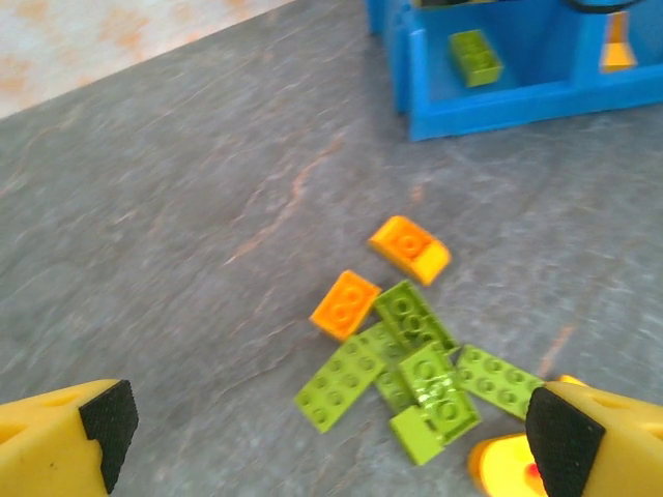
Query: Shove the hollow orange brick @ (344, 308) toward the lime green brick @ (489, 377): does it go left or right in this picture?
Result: right
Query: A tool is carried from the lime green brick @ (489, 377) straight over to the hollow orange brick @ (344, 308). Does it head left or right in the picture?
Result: left
